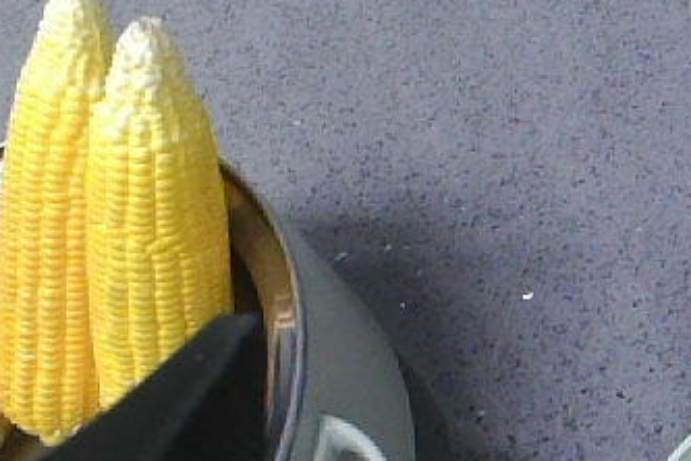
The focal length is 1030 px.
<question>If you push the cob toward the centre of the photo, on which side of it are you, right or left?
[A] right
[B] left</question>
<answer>B</answer>
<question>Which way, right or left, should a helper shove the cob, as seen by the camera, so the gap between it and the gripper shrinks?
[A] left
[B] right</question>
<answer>B</answer>
